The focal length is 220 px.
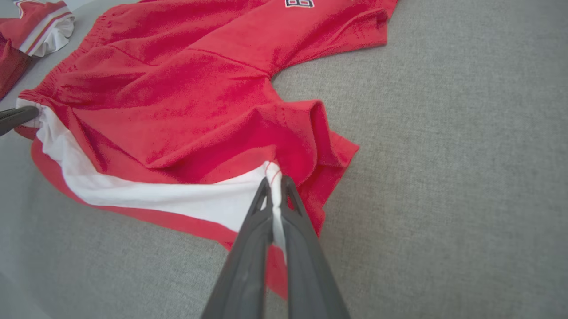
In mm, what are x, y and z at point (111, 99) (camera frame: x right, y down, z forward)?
(-155, -54, 192)

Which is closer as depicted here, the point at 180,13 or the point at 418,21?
the point at 418,21

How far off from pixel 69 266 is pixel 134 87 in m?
0.155

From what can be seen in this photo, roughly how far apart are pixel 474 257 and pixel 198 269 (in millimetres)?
155

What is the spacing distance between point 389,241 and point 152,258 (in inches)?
6.01

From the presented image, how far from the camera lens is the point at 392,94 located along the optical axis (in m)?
0.149

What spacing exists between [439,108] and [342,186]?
8.1 cm

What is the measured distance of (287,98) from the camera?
0.165m

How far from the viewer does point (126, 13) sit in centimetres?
19.9

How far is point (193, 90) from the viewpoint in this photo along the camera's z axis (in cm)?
17.5

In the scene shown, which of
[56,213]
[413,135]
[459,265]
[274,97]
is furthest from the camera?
[56,213]

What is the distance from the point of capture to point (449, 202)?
117mm

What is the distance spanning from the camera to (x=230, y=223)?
12.9cm

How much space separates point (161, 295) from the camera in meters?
0.140

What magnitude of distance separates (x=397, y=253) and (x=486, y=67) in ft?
0.466

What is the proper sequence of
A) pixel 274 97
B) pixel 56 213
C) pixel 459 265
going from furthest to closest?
pixel 56 213, pixel 274 97, pixel 459 265

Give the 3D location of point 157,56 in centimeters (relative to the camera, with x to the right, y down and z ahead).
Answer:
(-11.7, -9.6, 20.1)

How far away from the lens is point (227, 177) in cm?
14.2

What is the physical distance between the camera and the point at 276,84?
17.3 centimetres

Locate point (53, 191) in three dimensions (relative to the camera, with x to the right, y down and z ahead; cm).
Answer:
(-21.3, 3.1, 19.3)

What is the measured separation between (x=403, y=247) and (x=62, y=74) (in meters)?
0.299

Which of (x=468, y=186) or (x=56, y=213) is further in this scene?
(x=56, y=213)

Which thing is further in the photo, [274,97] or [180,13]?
[180,13]
